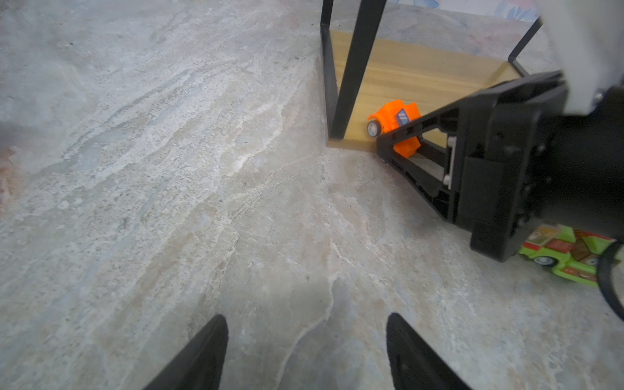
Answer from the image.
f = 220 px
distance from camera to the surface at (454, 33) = 38.4 cm
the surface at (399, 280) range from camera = 14.5 cm
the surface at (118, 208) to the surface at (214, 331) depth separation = 6.3 cm
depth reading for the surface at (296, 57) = 27.0 cm
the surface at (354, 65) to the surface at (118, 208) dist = 17.5 cm
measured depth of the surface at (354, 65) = 13.8 cm
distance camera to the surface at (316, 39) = 30.1 cm
